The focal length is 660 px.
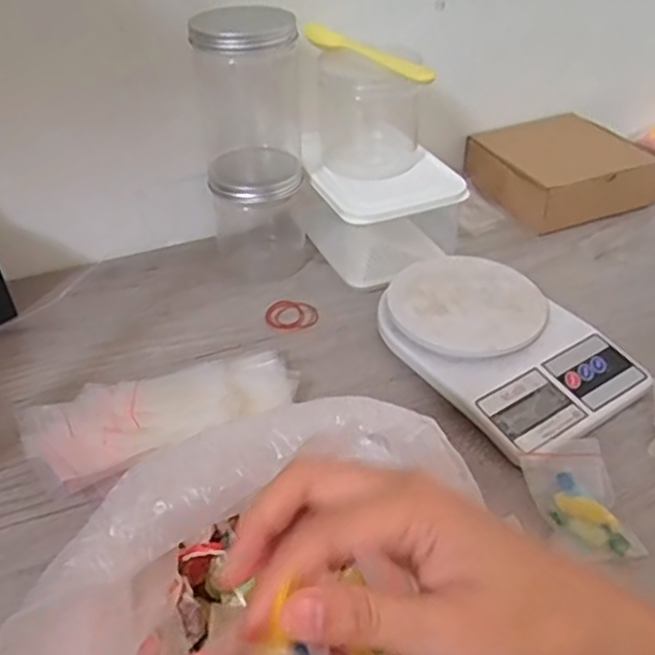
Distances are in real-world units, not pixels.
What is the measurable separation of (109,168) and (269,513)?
534mm

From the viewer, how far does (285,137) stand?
0.640 meters

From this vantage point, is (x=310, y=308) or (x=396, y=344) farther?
(x=310, y=308)

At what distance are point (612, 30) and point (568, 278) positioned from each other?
2.528 feet

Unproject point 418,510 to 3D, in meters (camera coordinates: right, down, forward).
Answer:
(0.029, 0.058, 0.210)

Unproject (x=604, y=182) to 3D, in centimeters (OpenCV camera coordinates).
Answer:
(29.9, -15.7, 71.3)

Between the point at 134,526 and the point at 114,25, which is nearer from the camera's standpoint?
the point at 134,526

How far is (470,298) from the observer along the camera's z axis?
0.573 meters

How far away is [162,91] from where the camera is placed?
0.638 metres

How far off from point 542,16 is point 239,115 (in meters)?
0.917

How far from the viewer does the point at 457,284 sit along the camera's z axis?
0.594 meters

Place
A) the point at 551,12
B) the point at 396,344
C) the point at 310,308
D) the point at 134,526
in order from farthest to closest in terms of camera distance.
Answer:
1. the point at 551,12
2. the point at 310,308
3. the point at 396,344
4. the point at 134,526

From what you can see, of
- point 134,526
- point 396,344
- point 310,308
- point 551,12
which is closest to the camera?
point 134,526

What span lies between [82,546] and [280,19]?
0.454 metres

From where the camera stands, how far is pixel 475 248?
0.688 metres

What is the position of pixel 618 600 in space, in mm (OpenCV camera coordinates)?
(97, 91, 220)

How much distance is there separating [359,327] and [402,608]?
0.424 m

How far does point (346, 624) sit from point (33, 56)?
581 millimetres

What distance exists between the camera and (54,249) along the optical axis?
67.7cm

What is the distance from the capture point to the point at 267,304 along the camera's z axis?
0.636m

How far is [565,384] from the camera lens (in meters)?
0.515

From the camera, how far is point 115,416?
474mm

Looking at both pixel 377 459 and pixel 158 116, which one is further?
pixel 158 116
